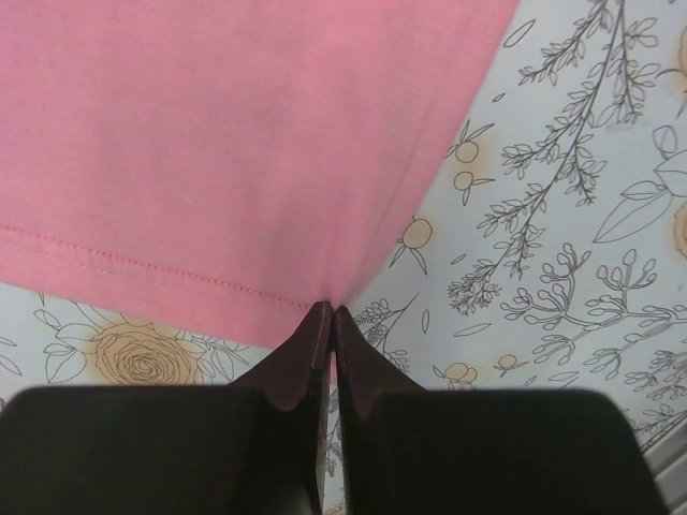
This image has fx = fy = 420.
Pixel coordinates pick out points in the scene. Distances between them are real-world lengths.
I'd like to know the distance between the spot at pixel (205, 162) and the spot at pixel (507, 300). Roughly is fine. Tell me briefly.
~12 cm
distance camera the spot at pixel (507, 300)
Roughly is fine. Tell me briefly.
The spot at pixel (507, 300) sits about 15 cm away.
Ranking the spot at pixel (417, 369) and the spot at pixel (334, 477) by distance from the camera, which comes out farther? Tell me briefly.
The spot at pixel (417, 369), it's more distant.
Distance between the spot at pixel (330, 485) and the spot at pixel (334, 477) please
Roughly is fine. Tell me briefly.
Somewhere around 3 cm.
